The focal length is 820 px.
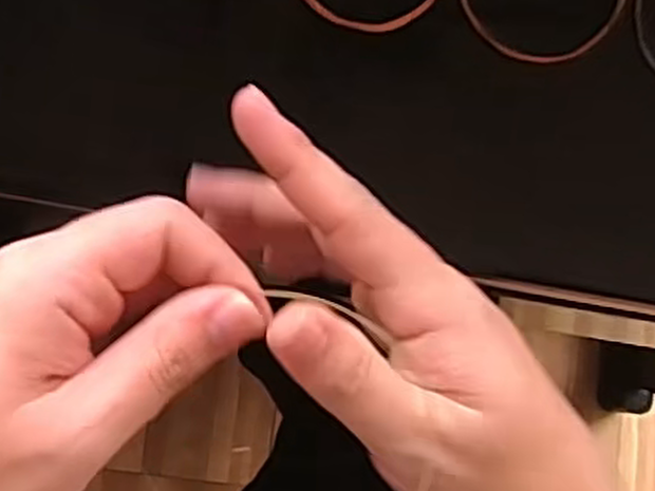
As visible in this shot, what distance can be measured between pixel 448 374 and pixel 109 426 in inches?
3.58

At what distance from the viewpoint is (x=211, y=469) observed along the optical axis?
1.047 metres

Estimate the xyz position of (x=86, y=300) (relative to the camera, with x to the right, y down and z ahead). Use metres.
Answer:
(-0.061, 0.014, 0.199)

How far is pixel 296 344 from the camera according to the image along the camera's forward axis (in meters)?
0.208

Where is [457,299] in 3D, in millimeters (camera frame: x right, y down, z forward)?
(33, 15, 231)

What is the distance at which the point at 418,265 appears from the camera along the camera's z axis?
22.6 cm

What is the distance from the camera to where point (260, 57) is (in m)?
0.645

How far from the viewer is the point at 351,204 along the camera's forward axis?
221mm

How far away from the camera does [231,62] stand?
654 millimetres

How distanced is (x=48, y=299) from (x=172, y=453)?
89.8 centimetres

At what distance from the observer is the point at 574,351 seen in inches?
49.49

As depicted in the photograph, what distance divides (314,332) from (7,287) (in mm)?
77

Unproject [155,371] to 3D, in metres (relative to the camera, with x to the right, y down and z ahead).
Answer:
(-0.044, 0.032, 0.202)

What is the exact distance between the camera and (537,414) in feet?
0.765

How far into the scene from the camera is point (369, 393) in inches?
8.53

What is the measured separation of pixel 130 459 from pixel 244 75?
57.2 cm
